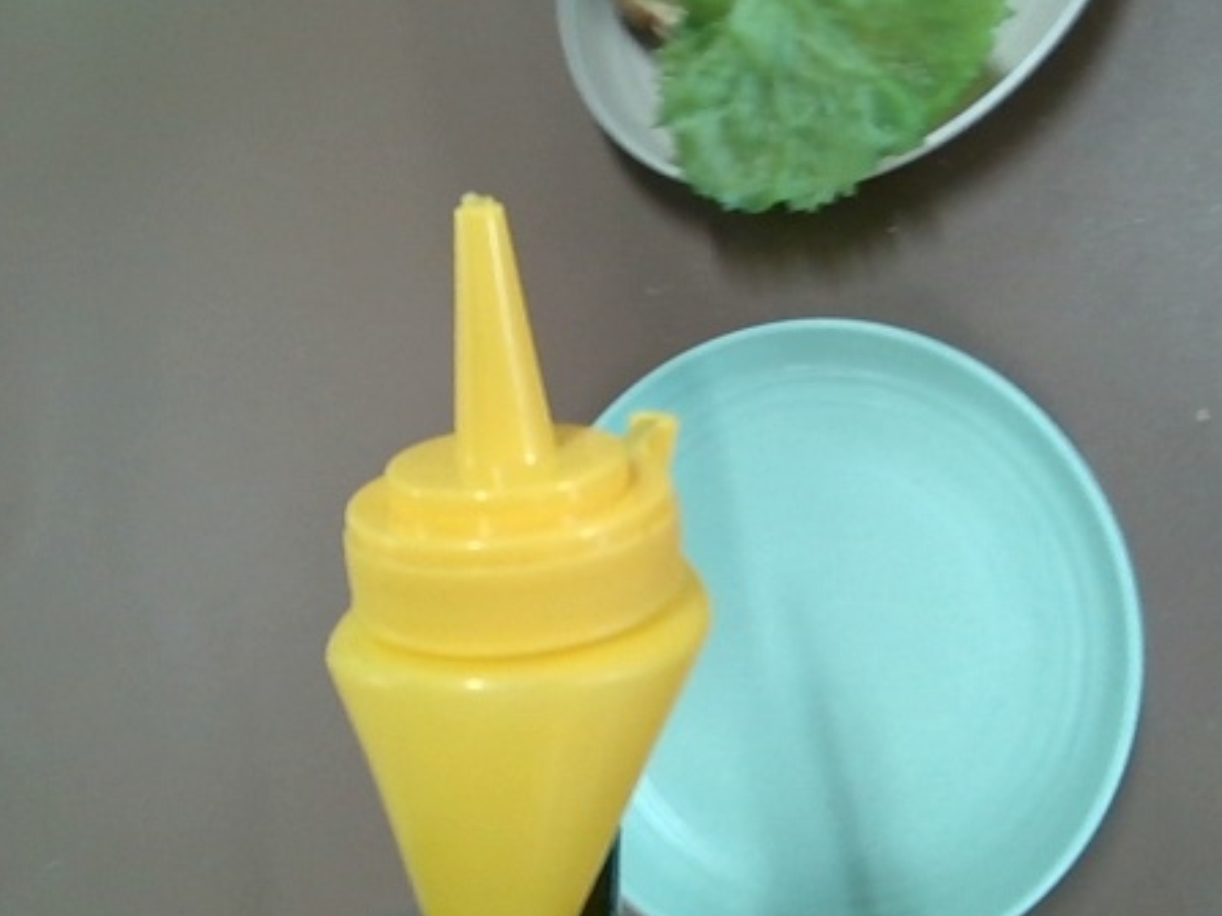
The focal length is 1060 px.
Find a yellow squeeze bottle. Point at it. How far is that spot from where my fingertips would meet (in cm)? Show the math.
Where the fingertips would meet: pixel (557, 882), depth ≈ 16.4 cm
Yellow squeeze bottle: pixel (515, 643), depth ≈ 11.2 cm
Ahead = object depth − fingertip depth = 11.2 − 16.4 = -5.2 cm
Right of the fingertips ≈ -0.1 cm
Down from the fingertips ≈ -4.4 cm
Straight-line distance = √(ahead² + right² + down²) = √((-5.2)² + (-0.1)² + (-4.4)²) = 6.8 cm
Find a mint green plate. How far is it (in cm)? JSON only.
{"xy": [889, 758], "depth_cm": 32.3}
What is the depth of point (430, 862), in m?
0.115
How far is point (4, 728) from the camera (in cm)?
54.0
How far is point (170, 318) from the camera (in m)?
0.520
